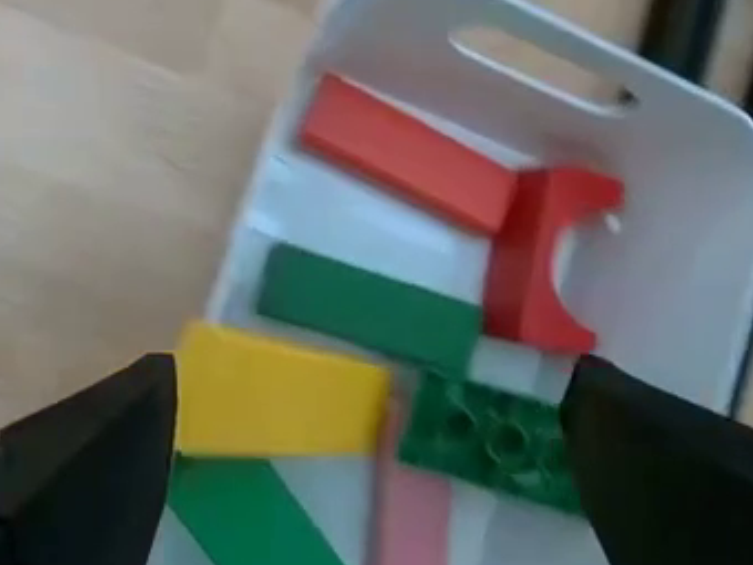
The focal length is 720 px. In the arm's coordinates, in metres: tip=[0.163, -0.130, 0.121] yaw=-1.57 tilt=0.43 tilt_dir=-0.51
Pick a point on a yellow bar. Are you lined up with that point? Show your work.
Yellow bar: at (277, 399)
Spot straight below the gripper: (257, 314)
Gap right in the picture ~ 0.000 m
Gap up in the picture ~ -0.020 m
Picture right, in the arm's axes = (cos(yaw), sin(yaw)) = (cos(-1.57), sin(-1.57)) = (0.001, -1.000)
Picture up, in the arm's axes = (-sin(yaw), cos(yaw)) = (1.000, 0.001)
Move = gap right * picture right + gap up * picture up = 0.000 * (0.001, -1.000) + (-0.020) * (1.000, 0.001) = (-0.020, 0.000) m
New position = tip + move = (0.163, -0.130) + (-0.020, 0.000) = (0.143, -0.130) m
Length of the move = sqrt((-0.020)**2 + 0.000**2) = 0.02000 m
Lined up (within 0.02 m)? 0.02000 >= 0.02, so no
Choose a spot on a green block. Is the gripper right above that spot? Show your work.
Green block: at (244, 517)
Spot straight below the gripper: (257, 314)
Gap right in the picture ~ -0.007 m
Gap up in the picture ~ -0.057 m
Picture right, in the arm's axes = (cos(yaw), sin(yaw)) = (cos(-1.57), sin(-1.57)) = (0.001, -1.000)
Picture up, in the arm's axes = (-sin(yaw), cos(yaw)) = (1.000, 0.001)
Move = gap right * picture right + gap up * picture up = -0.007 * (0.001, -1.000) + (-0.057) * (1.000, 0.001) = (-0.057, 0.007) m
New position = tip + move = (0.163, -0.130) + (-0.057, 0.007) = (0.106, -0.123) m
Length of the move = sqrt((-0.057)**2 + 0.007**2) = 0.057 m
Lined up (within 0.02 m)? 0.057 >= 0.02, so no
